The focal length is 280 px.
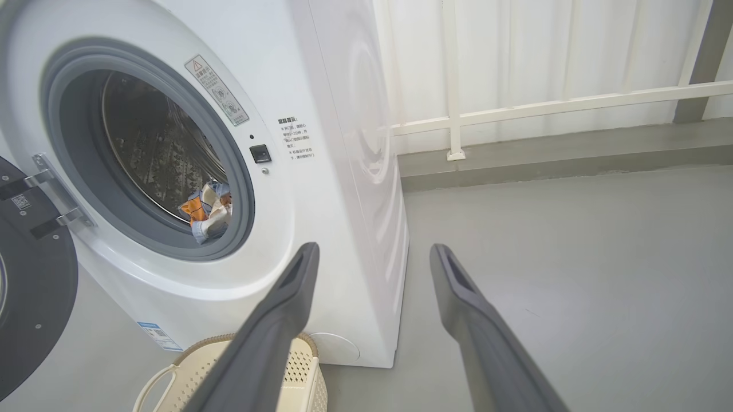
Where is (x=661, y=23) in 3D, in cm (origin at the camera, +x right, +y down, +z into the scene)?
(101.2, -69.9, 86.7)

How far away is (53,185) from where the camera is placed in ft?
1.460

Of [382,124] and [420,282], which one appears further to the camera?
[420,282]

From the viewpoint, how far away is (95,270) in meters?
0.550

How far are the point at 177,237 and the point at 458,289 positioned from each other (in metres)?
0.570

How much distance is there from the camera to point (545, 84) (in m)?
1.044

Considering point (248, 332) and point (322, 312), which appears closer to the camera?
point (248, 332)

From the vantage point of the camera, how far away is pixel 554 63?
1002mm

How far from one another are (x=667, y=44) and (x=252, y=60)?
1.409 meters

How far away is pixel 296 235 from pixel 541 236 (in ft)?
2.405

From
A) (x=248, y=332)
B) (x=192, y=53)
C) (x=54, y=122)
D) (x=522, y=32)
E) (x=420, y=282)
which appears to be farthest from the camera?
(x=522, y=32)

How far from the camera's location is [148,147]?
2.165 feet

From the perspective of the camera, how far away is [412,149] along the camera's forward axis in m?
1.299

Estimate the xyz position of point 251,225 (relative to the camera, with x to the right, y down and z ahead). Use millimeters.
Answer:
(-171, -6, 425)

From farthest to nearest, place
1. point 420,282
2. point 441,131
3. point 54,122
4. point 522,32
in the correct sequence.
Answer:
point 441,131, point 522,32, point 420,282, point 54,122

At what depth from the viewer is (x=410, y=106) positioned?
3.858 ft

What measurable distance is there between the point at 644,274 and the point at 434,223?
21.69 inches

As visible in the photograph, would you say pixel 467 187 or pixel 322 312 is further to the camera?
pixel 467 187

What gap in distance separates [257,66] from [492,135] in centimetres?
121.4

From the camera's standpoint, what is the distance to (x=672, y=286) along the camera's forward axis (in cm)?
57.7

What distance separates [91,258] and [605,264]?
1.132 meters

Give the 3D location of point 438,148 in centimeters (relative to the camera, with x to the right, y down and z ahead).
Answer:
(34.0, -36.9, 127.5)

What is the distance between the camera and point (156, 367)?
695 millimetres
